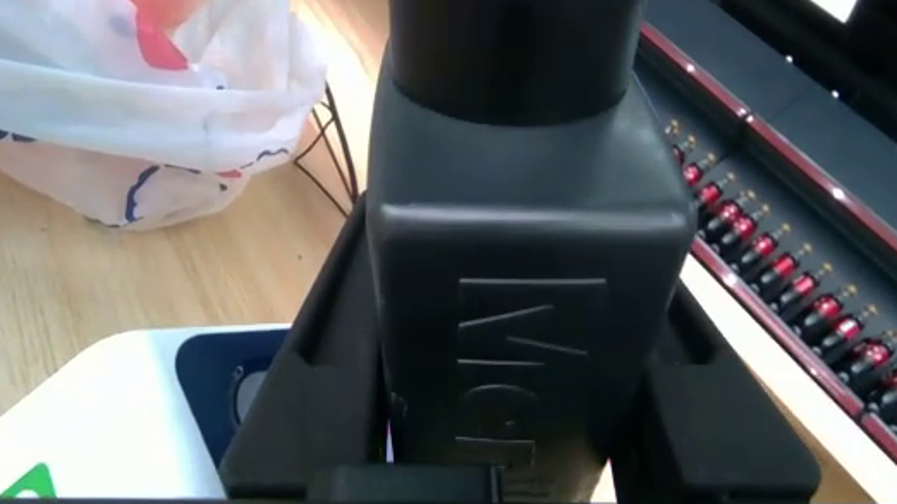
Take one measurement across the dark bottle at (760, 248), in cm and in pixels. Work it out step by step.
Physical span ≈ 19.8 cm
Edge pixels: (735, 272), (787, 224)
Apparent span = √((787 - 735)² + (272 - 224)²) = 71 px
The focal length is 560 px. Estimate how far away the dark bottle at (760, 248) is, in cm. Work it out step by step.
Distance = focal length · physical span / apparent span = 560 · 19.8 / 71 = 156.2 cm
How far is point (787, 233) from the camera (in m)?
1.548
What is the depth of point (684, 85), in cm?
173.3
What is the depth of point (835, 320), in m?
1.444
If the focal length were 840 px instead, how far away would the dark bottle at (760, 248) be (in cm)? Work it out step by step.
Distance = focal length · physical span / apparent span = 840 · 19.8 / 71 = 234.3 cm
